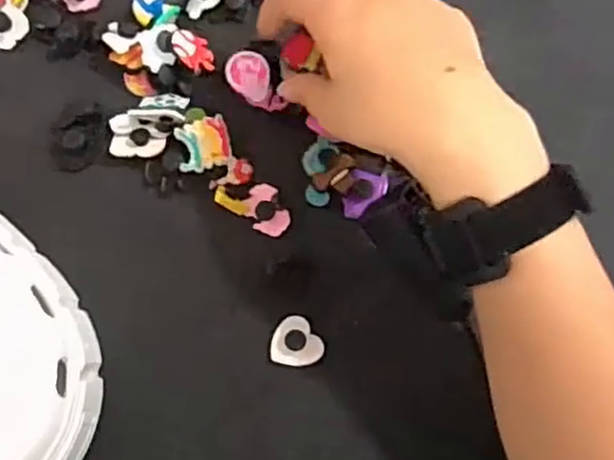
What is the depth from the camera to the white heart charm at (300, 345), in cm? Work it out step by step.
Edge pixels: (268, 345), (324, 345)
Actual size across the view ~ 3.1 cm
Apparent size = 324 - 268 = 56 px
Focal length ~ 680 px
Depth = focal length * actual size / apparent size = 680 * 3.1 / 56 = 37.6 cm
